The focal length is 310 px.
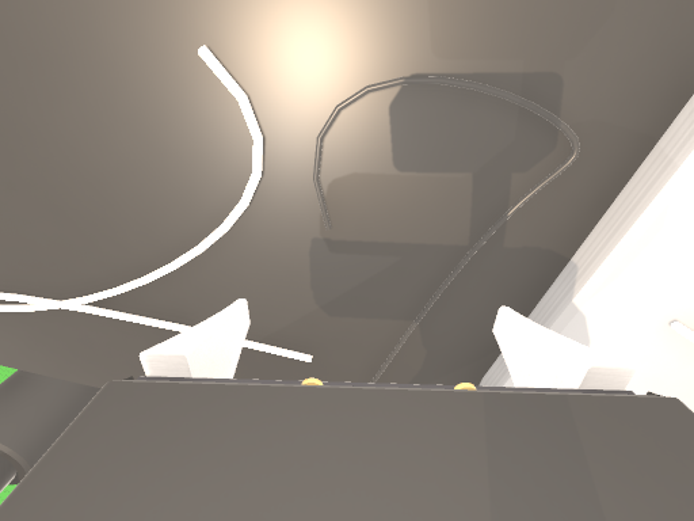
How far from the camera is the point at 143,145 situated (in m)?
0.168

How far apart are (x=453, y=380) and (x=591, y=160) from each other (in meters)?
0.166

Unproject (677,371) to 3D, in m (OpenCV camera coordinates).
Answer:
(0.223, 0.075, 0.212)

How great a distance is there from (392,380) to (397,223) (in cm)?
12.9

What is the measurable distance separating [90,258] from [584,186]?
29.7 cm

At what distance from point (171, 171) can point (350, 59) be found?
112 millimetres

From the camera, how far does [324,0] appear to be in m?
0.133

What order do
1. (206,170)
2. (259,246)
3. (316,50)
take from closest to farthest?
(316,50)
(206,170)
(259,246)

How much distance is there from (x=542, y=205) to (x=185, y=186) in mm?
197

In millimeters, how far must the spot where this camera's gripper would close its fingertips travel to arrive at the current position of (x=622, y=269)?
161

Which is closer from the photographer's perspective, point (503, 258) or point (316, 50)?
point (316, 50)

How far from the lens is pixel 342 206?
17.6 centimetres

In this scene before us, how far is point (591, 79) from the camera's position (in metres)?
0.140

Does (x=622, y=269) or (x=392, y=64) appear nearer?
(x=392, y=64)

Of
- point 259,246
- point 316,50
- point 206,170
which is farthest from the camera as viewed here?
point 259,246

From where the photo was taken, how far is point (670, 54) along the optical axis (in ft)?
0.439

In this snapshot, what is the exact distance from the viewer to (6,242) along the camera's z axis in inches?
8.04

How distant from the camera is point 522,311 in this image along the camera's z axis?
0.662 ft

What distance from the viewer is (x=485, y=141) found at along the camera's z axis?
155 millimetres

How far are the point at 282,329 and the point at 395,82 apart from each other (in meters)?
0.167

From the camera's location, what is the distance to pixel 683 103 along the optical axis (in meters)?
0.142

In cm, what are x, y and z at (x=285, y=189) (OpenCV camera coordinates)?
(-3.4, -3.9, 17.4)

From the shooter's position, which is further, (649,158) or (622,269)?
(622,269)

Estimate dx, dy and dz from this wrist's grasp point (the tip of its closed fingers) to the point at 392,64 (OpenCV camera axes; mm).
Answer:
(11, -110, 23)

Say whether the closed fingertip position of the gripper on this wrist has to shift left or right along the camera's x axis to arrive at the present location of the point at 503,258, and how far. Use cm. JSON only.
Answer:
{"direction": "right", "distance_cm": 8.3}

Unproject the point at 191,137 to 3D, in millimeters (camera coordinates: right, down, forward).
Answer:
(-81, -64, 164)
